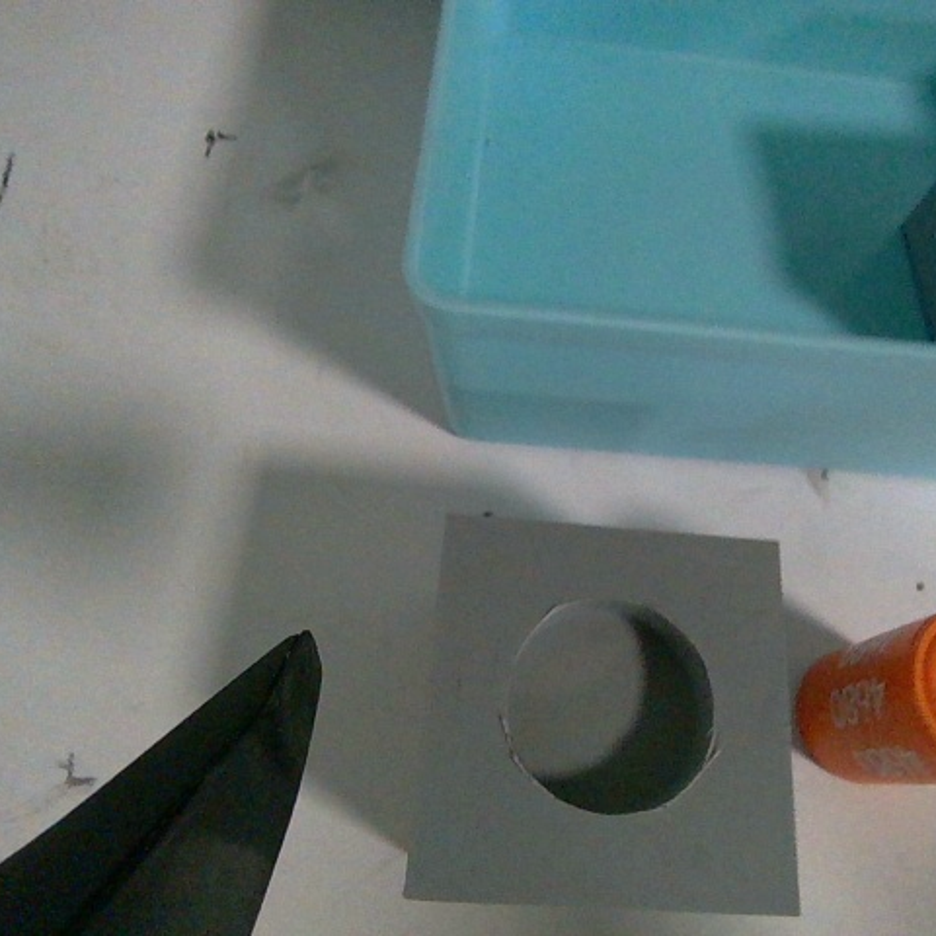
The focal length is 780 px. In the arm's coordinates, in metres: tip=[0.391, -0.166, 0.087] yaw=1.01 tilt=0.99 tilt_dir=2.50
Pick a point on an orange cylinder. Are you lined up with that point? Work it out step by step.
Orange cylinder: at (894, 706)
Going straight down, the gripper lands at: (528, 745)
Error right in the picture ≈ 0.096 m
Error up in the picture ≈ 0.012 m
Picture right, in the arm's axes = (cos(yaw), sin(yaw)) = (cos(1.01), sin(1.01)) = (0.532, 0.847)
Picture up, in the arm's axes = (-sin(yaw), cos(yaw)) = (-0.847, 0.532)
Move = error right × picture right + error up × picture up = 0.096 × (0.532, 0.847) + 0.012 × (-0.847, 0.532) = (0.041, 0.088) m
New position = tip + move = (0.391, -0.166) + (0.041, 0.088) = (0.432, -0.078) m
Length of the move = √(0.041² + 0.088²) = 0.097 m
Lined up (within 0.02 m)? 0.097 ≥ 0.02, so no
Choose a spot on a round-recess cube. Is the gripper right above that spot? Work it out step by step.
Round-recess cube: at (492, 779)
Going straight down, the gripper lands at: (528, 745)
Error right in the picture ≈ -0.009 m
Error up in the picture ≈ -0.009 m
Picture right, in the arm's axes = (cos(yaw), sin(yaw)) = (cos(1.01), sin(1.01)) = (0.532, 0.847)
Picture up, in the arm's axes = (-sin(yaw), cos(yaw)) = (-0.847, 0.532)
Move = error right × picture right + error up × picture up = -0.009 × (0.532, 0.847) + (-0.009) × (-0.847, 0.532) = (0.003, -0.012) m
New position = tip + move = (0.391, -0.166) + (0.003, -0.012) = (0.394, -0.178) m
Length of the move = √(0.003² + (-0.012)²) = 0.012 m
Lined up (within 0.02 m)? 0.012 < 0.02, so yes
